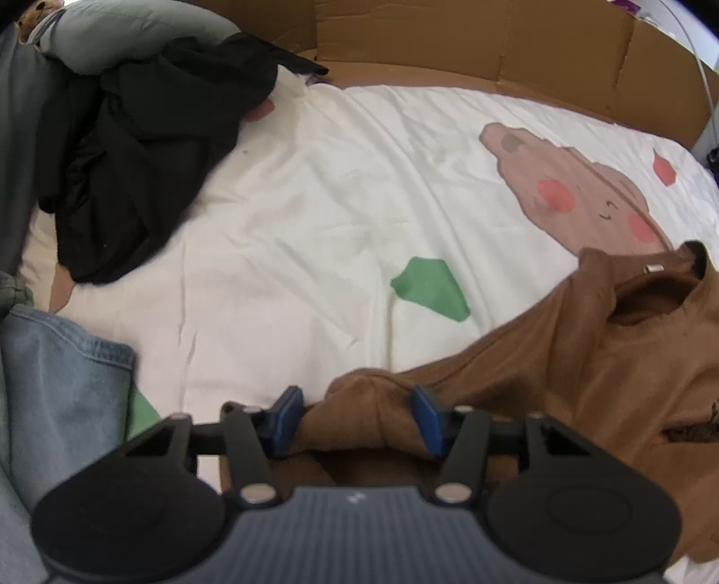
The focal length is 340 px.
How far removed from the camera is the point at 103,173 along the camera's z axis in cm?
19.9

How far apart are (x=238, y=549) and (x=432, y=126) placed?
336mm

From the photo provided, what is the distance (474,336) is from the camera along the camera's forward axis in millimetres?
185

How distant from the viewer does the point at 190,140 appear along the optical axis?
20.3cm

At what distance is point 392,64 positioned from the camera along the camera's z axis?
40.6 cm

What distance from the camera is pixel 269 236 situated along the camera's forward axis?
0.212 m

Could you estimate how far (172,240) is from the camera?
212 millimetres

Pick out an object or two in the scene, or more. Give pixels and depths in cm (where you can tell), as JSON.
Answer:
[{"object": "cardboard wall", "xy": [472, 40]}, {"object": "brown sweatshirt", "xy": [584, 359], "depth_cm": 15.2}, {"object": "white bed sheet", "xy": [314, 234], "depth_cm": 21.4}, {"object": "grey garment", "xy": [134, 35]}]

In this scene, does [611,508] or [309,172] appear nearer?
[611,508]

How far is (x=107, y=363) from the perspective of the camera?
152mm

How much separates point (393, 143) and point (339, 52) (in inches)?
12.28

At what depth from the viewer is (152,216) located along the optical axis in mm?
199

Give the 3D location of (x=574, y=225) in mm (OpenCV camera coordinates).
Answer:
(178, -76, 226)

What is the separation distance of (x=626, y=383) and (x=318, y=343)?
0.186 m

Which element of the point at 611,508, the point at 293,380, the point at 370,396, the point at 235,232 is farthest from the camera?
the point at 235,232

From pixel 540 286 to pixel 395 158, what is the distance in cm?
15.0

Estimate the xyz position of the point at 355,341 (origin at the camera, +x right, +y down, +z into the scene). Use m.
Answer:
(-0.001, 0.013, 0.183)

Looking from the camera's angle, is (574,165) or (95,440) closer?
(95,440)
